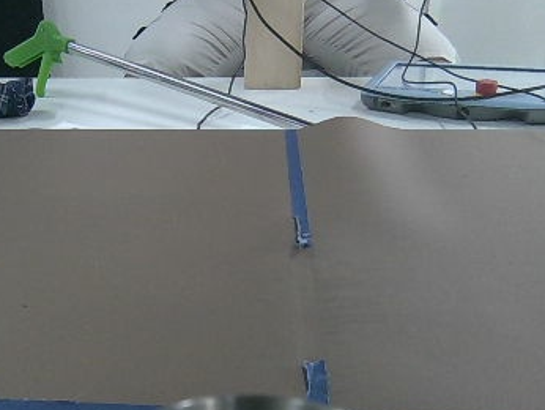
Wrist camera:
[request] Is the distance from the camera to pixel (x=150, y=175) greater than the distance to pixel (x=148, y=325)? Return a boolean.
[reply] True
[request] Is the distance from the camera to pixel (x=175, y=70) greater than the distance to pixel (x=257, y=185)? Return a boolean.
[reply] True
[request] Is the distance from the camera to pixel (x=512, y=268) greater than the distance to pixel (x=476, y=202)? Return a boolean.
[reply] False
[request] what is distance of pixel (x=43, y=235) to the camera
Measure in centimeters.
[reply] About 44.2 cm
